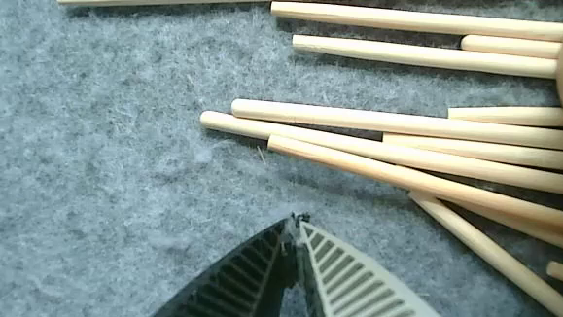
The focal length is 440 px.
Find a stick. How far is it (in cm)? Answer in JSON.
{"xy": [401, 53], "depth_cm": 13.4}
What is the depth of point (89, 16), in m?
0.15
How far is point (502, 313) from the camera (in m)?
0.13
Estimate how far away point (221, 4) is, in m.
0.15
